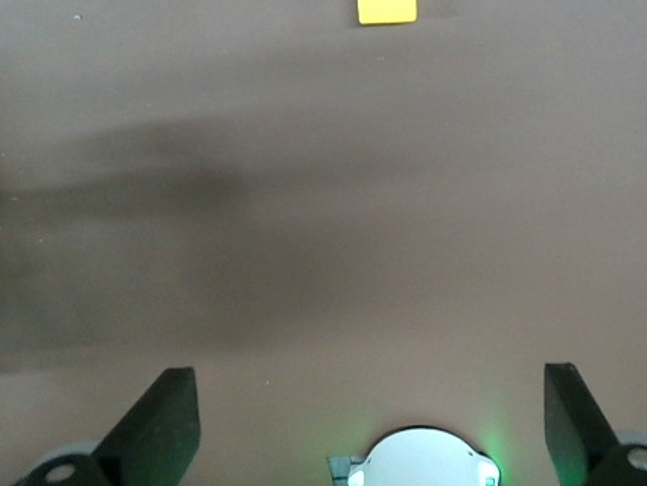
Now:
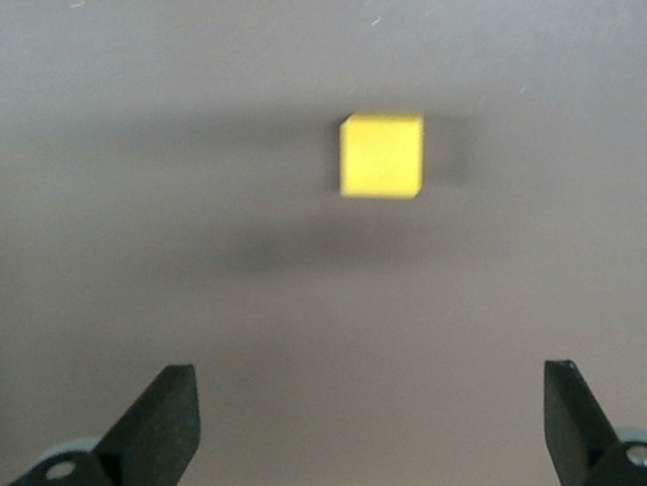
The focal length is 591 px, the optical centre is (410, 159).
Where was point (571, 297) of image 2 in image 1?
[539, 103]
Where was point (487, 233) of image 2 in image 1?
[472, 55]
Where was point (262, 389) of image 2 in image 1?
[305, 191]
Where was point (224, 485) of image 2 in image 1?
[281, 268]
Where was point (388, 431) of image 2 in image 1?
[404, 219]
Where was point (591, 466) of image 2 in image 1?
on the gripper
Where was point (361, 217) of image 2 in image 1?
[372, 48]
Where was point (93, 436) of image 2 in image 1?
[179, 237]
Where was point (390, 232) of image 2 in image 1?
[396, 59]
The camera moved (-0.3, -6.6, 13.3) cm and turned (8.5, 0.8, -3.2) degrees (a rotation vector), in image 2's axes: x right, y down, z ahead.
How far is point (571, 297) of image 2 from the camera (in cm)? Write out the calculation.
Match in image 1: (539, 103)
Lens distortion: small
Corrected for the turn = (539, 103) rotated by (-8.5, -0.8, 3.2) degrees = (531, 198)
Parallax in y = 198 − 297 = -99 px
Pixels from centre = 198 − 159 = 39 px
Depth = (focal length × move down − pixels from centre × move ahead) ÷ parallax = (591 × (-6.6) − 39 × 13.3) ÷ (-99) = (-3900.6 − 518.7) ÷ (-99) = -4419.3 ÷ (-99) = 44.6 cm
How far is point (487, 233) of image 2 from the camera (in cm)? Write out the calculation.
Match in image 1: (472, 55)
Lens distortion: small
Corrected for the turn = (472, 55) rotated by (-8.5, -0.8, 3.2) degrees = (466, 147)
Parallax in y = 147 − 233 = -86 px
Pixels from centre = 147 − 159 = -12 px
Depth = (focal length × move down − pixels from centre × move ahead) ÷ parallax = (591 × (-6.6) − (-12) × 13.3) ÷ (-86) = (-3900.6 − (-159.6)) ÷ (-86) = -3741 ÷ (-86) = 43.5 cm
